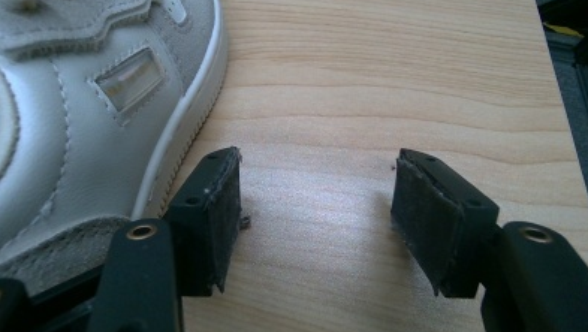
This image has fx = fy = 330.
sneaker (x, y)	<66, 109>
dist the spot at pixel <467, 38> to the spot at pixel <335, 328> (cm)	14.0
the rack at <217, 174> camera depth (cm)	Can't see any rack.
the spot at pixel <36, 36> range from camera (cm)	6.1
